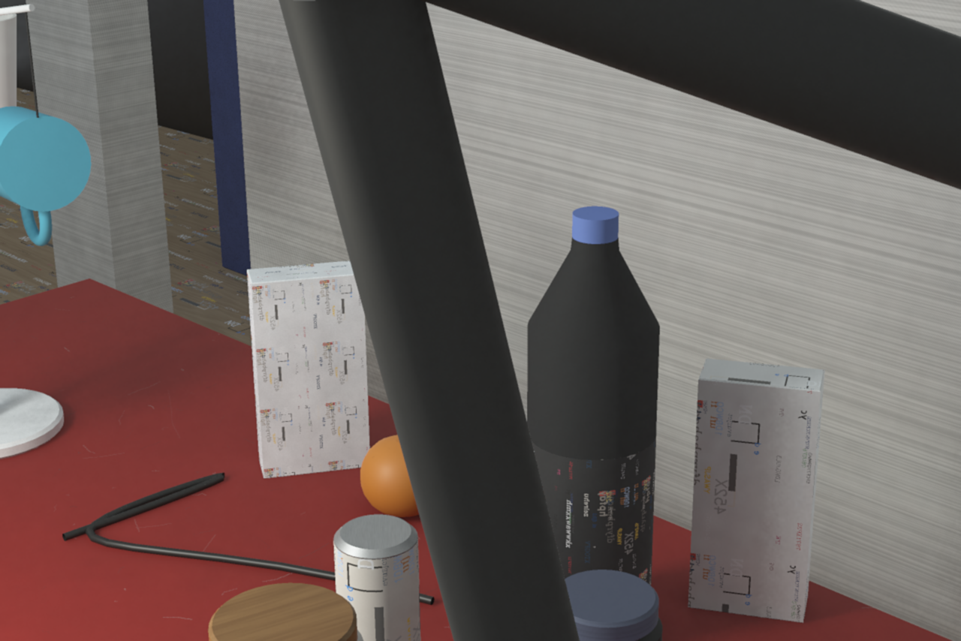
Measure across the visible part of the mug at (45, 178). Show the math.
Real span ≈ 11.1 cm
Edges: (45, 114), (45, 244)
Span in pixels = 244 - 114 = 130 px
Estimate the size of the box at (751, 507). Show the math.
Real span ≈ 18.7 cm
Edges: (743, 614), (762, 364)
Span in pixels = √((762 - 743)² + (614 - 364)²) = 251 px
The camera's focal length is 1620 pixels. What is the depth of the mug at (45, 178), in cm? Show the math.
Depth = focal length · real span / span in pixels = 1620 · 11.1 / 130 = 138.3 cm
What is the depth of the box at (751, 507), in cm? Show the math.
Depth = focal length · real span / span in pixels = 1620 · 18.7 / 251 = 120.7 cm
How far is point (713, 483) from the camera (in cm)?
114.4
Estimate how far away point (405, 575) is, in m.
1.012
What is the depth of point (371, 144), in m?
0.570
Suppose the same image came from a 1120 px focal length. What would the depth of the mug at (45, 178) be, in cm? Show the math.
Depth = focal length · real span / span in pixels = 1120 · 11.1 / 130 = 95.6 cm
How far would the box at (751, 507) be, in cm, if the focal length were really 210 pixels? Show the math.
Depth = focal length · real span / span in pixels = 210 · 18.7 / 251 = 15.6 cm
